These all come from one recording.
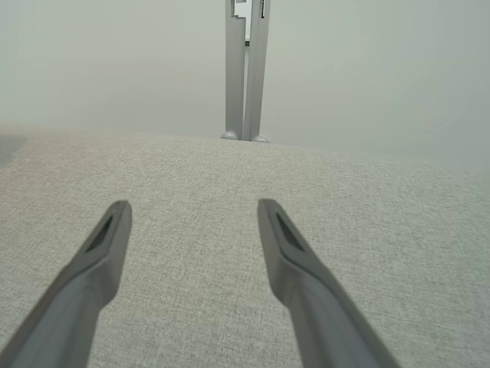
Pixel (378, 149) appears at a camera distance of 0.69 meters.
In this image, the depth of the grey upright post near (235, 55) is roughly 0.63 meters.
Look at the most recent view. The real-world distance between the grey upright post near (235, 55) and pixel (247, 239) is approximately 0.49 meters.
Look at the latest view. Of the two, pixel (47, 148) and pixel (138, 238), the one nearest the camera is pixel (138, 238).
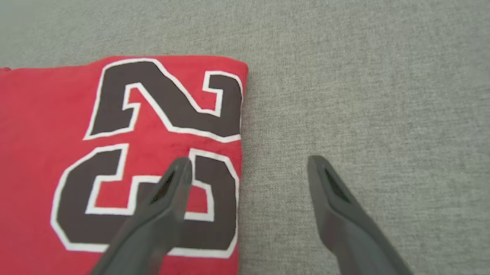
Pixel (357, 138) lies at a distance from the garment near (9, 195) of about 0.16 meters.
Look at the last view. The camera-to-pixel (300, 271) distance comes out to 0.12 meters.
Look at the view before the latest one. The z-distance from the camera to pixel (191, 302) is 0.19 meters.
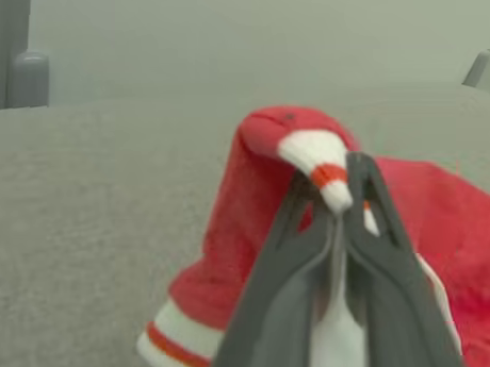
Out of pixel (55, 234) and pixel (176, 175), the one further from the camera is pixel (176, 175).
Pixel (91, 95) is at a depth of 0.70 meters.
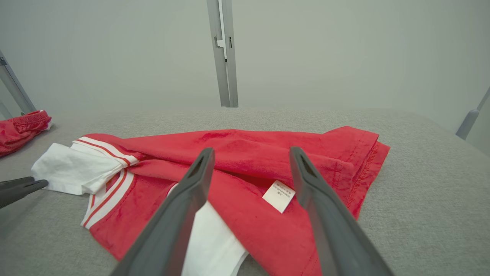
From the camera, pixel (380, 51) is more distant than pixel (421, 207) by 0.42 meters.
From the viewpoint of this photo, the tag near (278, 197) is 0.20 meters away.
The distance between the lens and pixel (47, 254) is 0.18 meters.
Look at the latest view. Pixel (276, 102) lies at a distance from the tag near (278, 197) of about 0.61 meters.
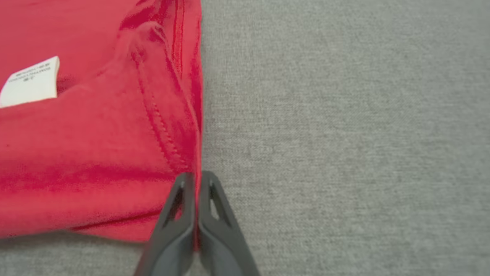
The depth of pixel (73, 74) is 0.15 meters.
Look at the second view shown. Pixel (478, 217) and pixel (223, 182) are 0.10 meters apart.
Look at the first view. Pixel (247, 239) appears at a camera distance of 0.24 meters.
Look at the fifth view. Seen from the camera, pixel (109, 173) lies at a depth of 0.11 meters.
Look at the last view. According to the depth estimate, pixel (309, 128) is 0.15 meters from the camera.
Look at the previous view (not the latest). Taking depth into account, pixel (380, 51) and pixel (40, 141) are 0.97 meters apart.
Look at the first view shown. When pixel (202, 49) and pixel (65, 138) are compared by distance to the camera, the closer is pixel (65, 138).
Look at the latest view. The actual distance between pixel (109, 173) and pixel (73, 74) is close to 0.08 meters.
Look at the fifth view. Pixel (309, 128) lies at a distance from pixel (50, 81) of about 0.12 meters.
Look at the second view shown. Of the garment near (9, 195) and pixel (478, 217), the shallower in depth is pixel (478, 217).
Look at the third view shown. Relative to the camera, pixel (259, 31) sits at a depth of 0.76 meters.
